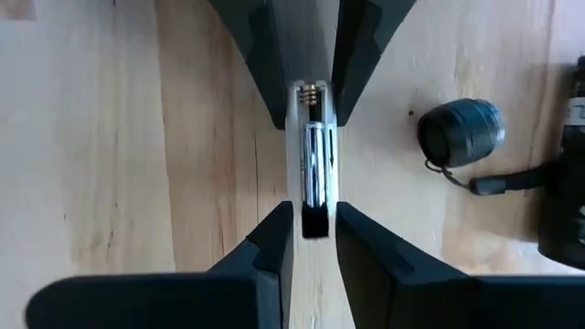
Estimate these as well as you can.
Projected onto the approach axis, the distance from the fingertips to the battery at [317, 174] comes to 0.3 inches.
